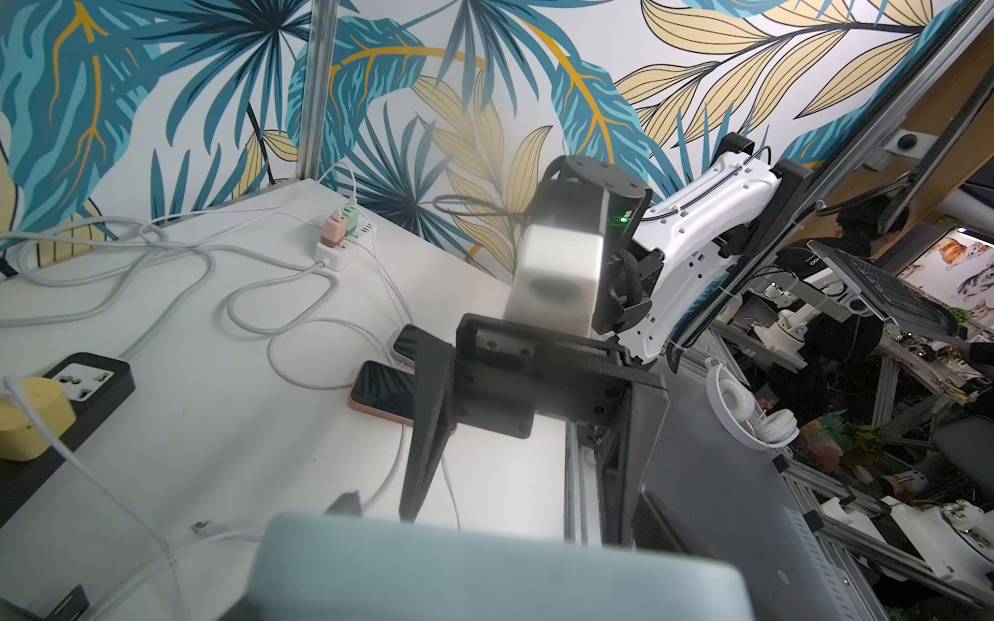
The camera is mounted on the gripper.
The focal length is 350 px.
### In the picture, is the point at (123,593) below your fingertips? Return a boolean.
True.

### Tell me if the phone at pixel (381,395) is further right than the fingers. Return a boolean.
False

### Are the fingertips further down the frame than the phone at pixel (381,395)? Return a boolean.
True.

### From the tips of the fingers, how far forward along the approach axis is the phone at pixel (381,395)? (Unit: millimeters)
It's 307 millimeters.

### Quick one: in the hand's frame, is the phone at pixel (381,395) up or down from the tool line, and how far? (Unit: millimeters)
You'd move 222 millimeters down.

